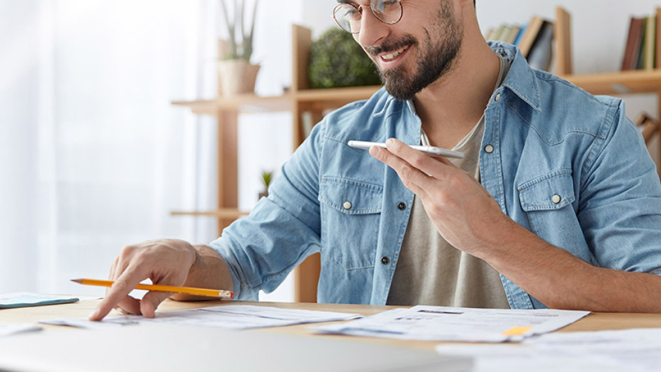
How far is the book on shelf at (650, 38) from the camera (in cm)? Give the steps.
Edge pixels: (650, 15), (648, 70)
Actual size across the view ≈ 18.6 cm
Apparent size = √((650 − 648)² + (70 − 15)²) = 55 px
Focal length ≈ 690 px
Depth = focal length × actual size ÷ apparent size = 690 × 18.6 ÷ 55 = 233.3 cm
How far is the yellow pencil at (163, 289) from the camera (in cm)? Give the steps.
Edge pixels: (71, 280), (234, 295)
Actual size across the view ≈ 21.1 cm
Apparent size = √((234 − 71)² + (295 − 280)²) = 164 px
Depth = focal length × actual size ÷ apparent size = 690 × 21.1 ÷ 164 = 88.8 cm
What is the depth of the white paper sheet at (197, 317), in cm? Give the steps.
Edge pixels: (41, 321), (342, 321)
Actual size across the view ≈ 35.7 cm
Apparent size = 342 − 41 = 301 px
Depth = focal length × actual size ÷ apparent size = 690 × 35.7 ÷ 301 = 81.8 cm
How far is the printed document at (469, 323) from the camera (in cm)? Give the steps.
Edge pixels: (316, 331), (589, 313)
Actual size across the view ≈ 28.5 cm
Apparent size = √((589 − 316)² + (331 − 313)²) = 274 px
Depth = focal length × actual size ÷ apparent size = 690 × 28.5 ÷ 274 = 71.8 cm
